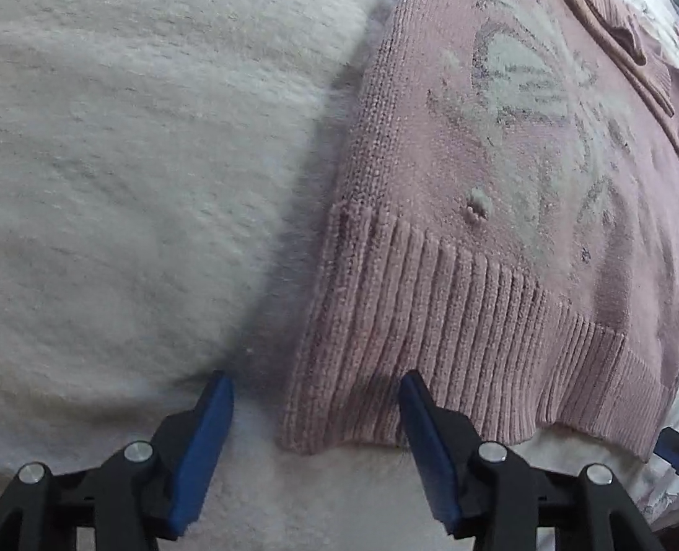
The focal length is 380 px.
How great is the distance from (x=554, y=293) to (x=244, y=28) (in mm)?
183

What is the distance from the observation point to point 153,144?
9.9 centimetres

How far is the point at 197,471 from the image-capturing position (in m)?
0.075

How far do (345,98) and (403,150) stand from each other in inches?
1.10

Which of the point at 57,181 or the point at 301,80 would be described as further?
the point at 301,80

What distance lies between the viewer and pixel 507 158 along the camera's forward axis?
0.489 ft

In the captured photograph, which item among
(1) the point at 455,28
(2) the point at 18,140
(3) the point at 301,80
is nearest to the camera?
(2) the point at 18,140

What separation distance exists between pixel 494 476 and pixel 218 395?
74 millimetres

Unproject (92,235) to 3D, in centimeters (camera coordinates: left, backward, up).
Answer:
(7.1, -9.3, 1.2)

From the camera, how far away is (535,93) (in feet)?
0.549

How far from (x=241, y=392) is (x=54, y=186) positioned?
0.286 feet

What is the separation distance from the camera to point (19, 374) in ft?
0.273

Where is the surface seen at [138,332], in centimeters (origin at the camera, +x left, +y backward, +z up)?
(5.9, -10.0, -1.7)

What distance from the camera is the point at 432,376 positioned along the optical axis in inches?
5.07

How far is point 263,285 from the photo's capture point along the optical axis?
114mm

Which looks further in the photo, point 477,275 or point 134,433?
point 477,275

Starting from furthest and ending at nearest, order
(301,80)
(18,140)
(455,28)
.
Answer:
(455,28)
(301,80)
(18,140)

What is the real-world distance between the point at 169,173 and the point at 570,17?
344 millimetres

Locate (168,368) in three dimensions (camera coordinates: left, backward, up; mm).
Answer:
(51, -103, -28)

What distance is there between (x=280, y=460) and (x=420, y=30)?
17.6cm

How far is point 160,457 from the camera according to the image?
69 millimetres

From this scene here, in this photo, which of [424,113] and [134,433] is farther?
[424,113]

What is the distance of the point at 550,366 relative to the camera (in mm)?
188
